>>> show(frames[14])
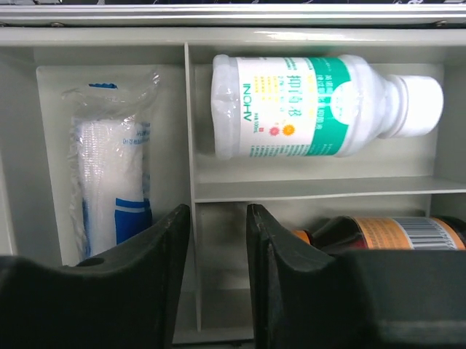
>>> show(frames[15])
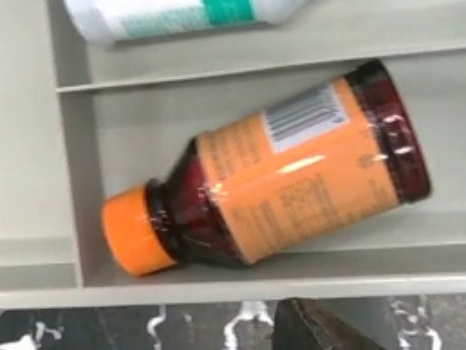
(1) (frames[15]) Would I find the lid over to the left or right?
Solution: Left.
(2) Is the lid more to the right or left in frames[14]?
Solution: Right.
